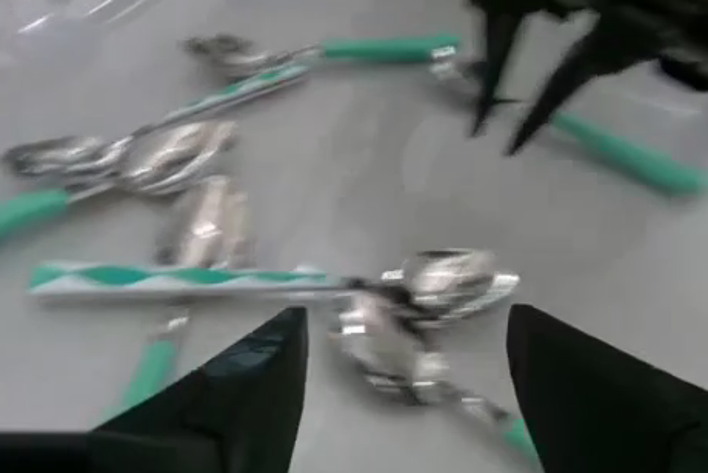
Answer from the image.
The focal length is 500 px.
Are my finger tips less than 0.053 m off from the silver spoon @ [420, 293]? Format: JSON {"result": false}
